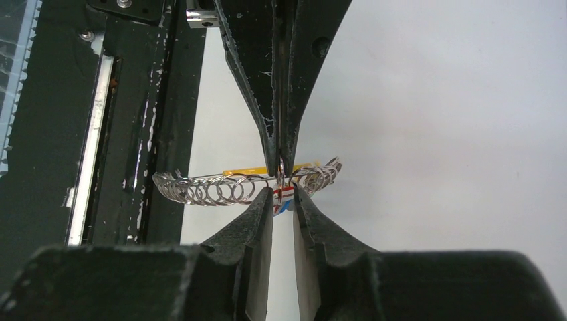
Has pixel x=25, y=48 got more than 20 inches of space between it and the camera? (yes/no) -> no
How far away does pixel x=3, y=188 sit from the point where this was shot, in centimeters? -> Its depth is about 25.3 centimeters.
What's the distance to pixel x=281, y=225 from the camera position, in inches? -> That's 13.2 inches.
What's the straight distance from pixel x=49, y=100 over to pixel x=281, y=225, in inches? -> About 10.5 inches apart.
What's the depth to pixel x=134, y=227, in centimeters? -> It's about 28.4 centimeters away.
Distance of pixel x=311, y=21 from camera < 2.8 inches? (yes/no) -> no
